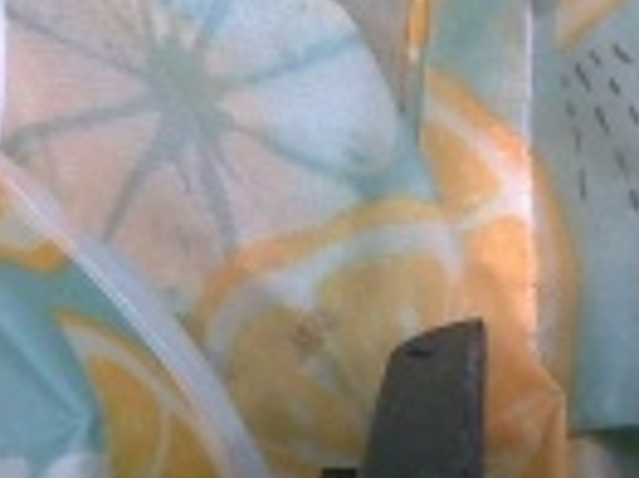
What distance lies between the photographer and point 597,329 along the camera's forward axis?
0.114 meters

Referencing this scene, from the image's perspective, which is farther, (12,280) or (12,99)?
(12,99)

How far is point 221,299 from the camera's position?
12.3 centimetres

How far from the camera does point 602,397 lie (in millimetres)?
112

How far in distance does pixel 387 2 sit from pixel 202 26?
0.076ft

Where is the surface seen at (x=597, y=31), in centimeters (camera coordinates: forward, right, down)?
(12.7, 3.4, -2.5)

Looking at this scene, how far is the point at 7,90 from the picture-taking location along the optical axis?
131 millimetres

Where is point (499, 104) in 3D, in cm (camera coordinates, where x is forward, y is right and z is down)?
(12.6, 2.2, -1.6)

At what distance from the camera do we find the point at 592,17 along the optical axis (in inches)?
5.02

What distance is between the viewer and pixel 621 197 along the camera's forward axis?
120 mm

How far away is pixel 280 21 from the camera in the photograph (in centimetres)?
13.7

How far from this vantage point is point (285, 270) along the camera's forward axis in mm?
124

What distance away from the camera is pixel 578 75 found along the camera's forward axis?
0.413ft

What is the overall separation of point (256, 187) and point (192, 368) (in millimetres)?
29

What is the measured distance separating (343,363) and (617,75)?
4.7 centimetres

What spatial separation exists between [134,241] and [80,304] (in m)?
0.024

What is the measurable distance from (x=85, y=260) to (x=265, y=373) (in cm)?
2.4

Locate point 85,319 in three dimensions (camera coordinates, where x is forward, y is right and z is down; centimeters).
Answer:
(10.5, -2.2, 0.8)

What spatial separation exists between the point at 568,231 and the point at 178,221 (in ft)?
0.152
